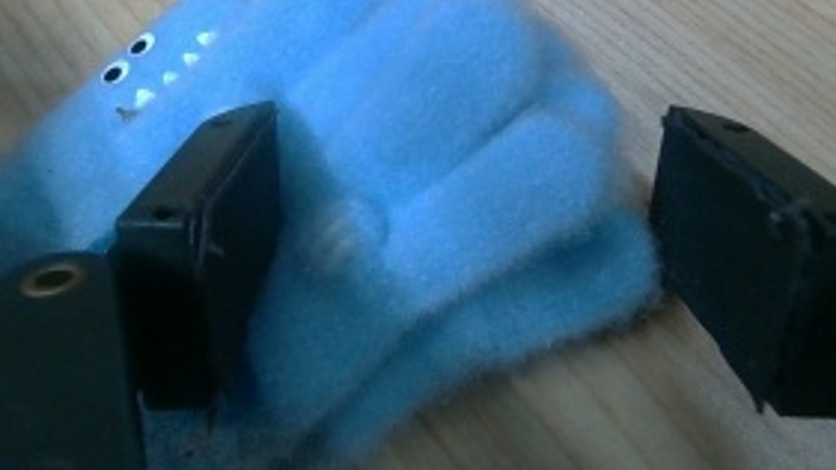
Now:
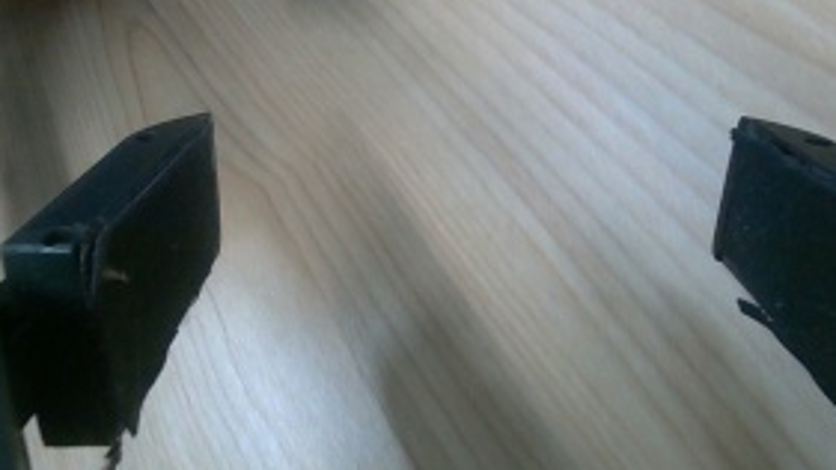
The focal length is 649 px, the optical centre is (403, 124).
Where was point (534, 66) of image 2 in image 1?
hidden
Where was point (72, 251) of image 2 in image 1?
on the gripper
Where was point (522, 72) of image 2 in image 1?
hidden
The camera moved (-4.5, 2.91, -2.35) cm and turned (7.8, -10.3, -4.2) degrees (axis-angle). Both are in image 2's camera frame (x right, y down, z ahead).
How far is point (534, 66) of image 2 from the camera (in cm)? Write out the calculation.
Match in image 1: hidden, so can't triangulate
Depth by eye ~ 15.2 cm
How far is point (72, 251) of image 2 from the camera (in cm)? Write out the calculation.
Match in image 1: it moves with the camera, so can't triangulate
Depth by eye ~ 5.4 cm
